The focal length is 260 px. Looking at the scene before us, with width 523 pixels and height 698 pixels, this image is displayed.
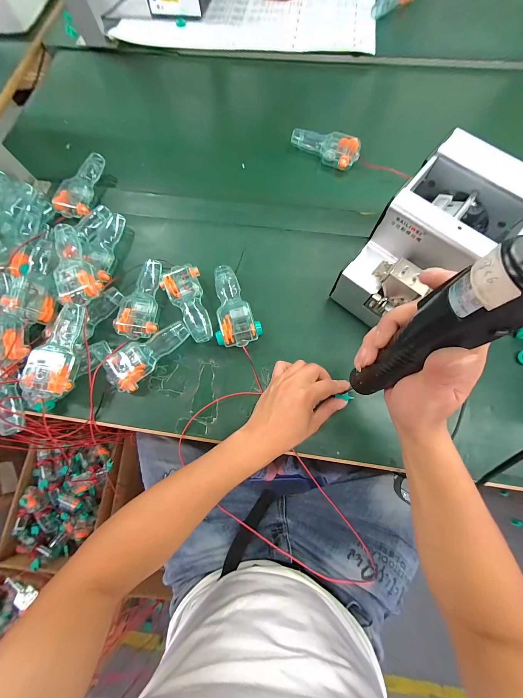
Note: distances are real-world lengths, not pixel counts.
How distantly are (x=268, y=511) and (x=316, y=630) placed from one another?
186 millimetres

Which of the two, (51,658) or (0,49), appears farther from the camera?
(0,49)

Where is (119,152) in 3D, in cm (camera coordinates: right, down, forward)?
(-26.1, -36.2, 47.8)

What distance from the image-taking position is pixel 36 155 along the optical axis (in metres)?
0.613

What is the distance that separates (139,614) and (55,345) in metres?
0.973

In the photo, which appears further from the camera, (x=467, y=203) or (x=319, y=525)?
(x=319, y=525)

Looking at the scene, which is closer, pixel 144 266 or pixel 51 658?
pixel 51 658

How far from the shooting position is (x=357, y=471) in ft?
1.772

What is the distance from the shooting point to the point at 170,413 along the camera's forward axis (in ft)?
1.193

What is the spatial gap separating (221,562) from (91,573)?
23.0 cm

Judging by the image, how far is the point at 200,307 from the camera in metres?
0.385

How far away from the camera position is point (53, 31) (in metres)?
0.614

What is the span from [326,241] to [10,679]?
0.566 m

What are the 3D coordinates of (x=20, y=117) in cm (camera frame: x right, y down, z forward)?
(-52.6, -50.4, 56.5)

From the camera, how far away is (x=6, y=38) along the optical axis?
618 mm

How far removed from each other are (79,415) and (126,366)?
0.396 ft

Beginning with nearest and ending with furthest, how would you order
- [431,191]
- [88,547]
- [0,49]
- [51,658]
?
[51,658] → [88,547] → [431,191] → [0,49]

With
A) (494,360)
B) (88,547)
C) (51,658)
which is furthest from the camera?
(494,360)

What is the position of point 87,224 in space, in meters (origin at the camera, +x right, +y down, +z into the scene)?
(-0.287, -0.205, 0.427)

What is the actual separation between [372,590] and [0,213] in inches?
31.38

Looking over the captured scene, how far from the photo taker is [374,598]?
16.13 inches

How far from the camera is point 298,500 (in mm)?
503

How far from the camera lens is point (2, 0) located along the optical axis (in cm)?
55.4
